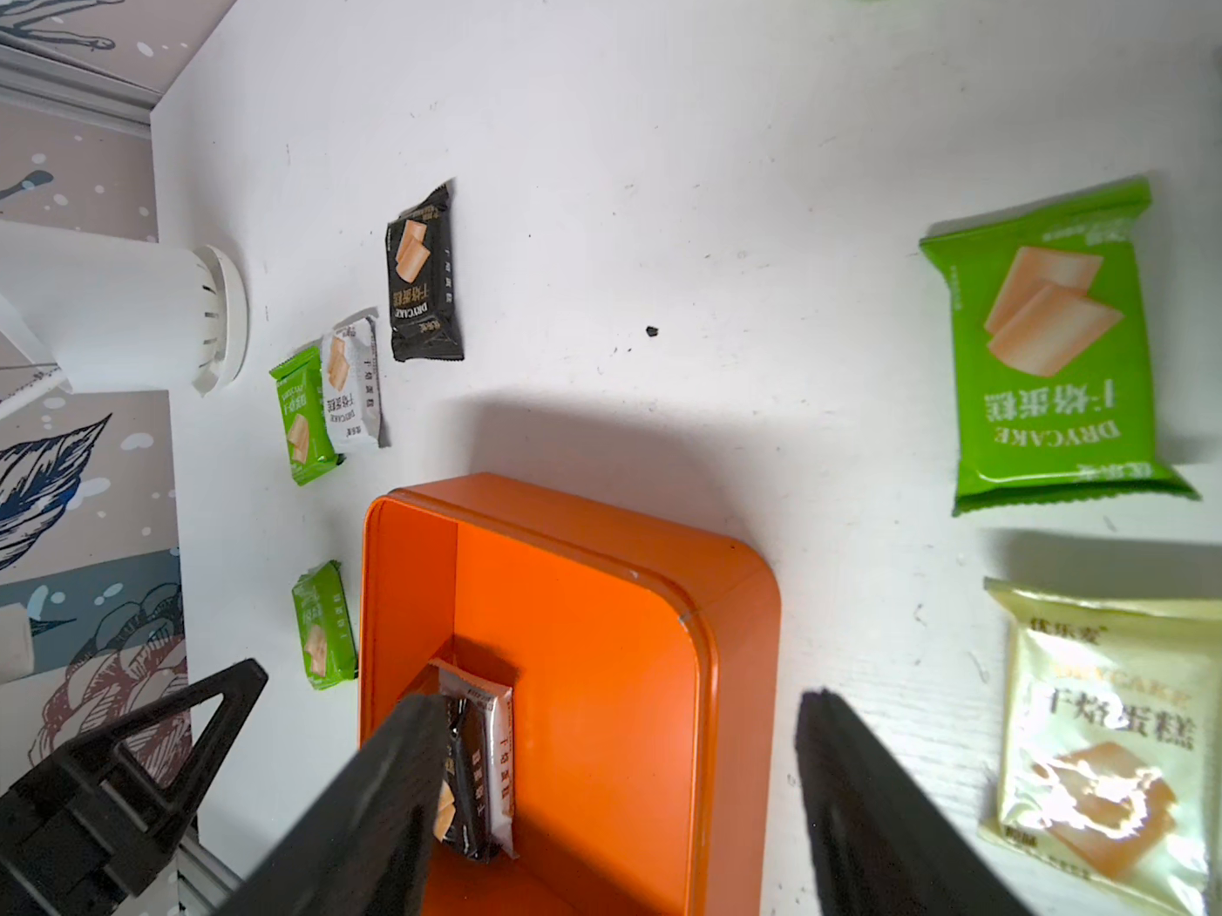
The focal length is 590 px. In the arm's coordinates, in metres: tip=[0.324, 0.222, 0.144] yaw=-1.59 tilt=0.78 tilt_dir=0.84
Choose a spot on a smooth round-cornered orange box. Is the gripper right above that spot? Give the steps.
Smooth round-cornered orange box: pixel (747, 621)
Going straight down, the gripper lands at: (849, 551)
Error right in the picture ~ -0.025 m
Error up in the picture ~ -0.019 m
Picture right, in the arm's axes = (cos(yaw), sin(yaw)) = (cos(-1.59), sin(-1.59)) = (-0.019, -1.000)
Picture up, in the arm's axes = (-sin(yaw), cos(yaw)) = (1.000, -0.019)
Move = error right * picture right + error up * picture up = -0.025 * (-0.019, -1.000) + (-0.019) * (1.000, -0.019) = (-0.019, 0.025) m
New position = tip + move = (0.324, 0.222) + (-0.019, 0.025) = (0.305, 0.247) m
Length of the move = sqrt((-0.019)**2 + 0.025**2) = 0.031 m
Lined up (within 0.02 m)? 0.031 >= 0.02, so no
